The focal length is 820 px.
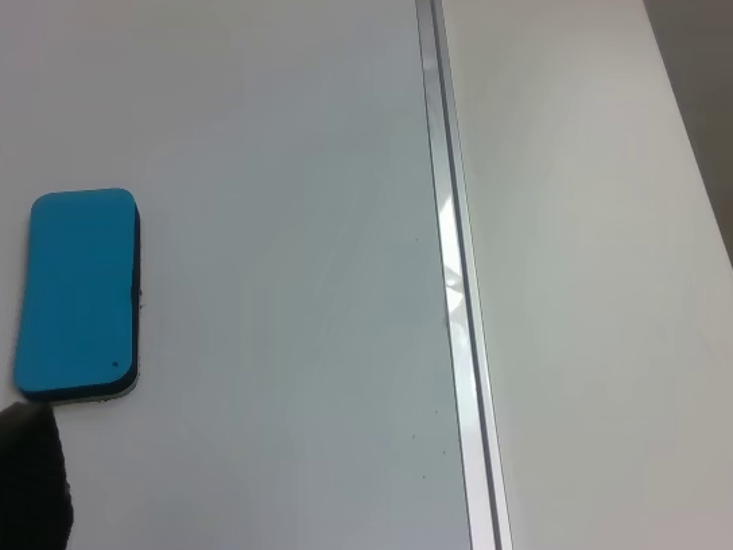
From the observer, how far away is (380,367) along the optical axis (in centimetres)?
46.4

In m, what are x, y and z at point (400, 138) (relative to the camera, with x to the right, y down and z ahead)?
(0.024, -0.095, 0.566)

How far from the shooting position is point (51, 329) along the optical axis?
42.8cm

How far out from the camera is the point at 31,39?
0.582m

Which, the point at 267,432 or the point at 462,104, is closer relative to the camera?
the point at 267,432

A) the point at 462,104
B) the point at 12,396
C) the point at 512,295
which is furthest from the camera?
the point at 462,104

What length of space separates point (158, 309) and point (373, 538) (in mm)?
176

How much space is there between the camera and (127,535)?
398 millimetres

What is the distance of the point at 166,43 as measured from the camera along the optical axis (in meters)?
0.594

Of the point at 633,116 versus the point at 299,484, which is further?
the point at 633,116

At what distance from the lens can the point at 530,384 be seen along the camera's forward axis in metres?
0.469

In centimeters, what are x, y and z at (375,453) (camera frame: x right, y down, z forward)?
(0.5, 9.4, 43.4)

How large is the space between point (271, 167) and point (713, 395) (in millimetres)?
306

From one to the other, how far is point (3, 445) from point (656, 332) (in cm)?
45.3

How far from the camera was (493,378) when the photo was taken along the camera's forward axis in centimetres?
47.0

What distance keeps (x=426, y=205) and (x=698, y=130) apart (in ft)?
2.310

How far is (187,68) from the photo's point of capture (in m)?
0.582

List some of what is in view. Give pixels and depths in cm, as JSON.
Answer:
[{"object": "eraser", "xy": [78, 294], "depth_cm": 44.1}]
